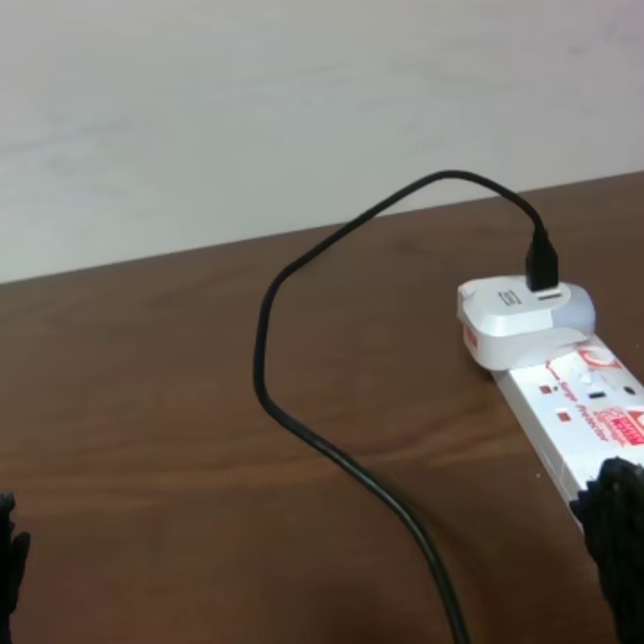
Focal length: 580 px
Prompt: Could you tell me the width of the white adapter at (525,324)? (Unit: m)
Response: 0.070

